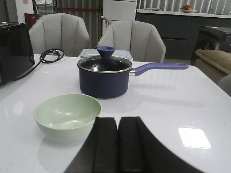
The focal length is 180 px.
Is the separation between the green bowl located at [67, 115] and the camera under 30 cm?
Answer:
Nope
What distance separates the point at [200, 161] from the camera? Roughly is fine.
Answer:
34 cm
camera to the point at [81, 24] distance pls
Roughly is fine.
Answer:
151 cm
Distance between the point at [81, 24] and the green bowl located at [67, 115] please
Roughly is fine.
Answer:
122 cm
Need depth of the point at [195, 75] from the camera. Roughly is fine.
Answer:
78 cm
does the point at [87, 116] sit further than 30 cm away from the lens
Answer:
Yep
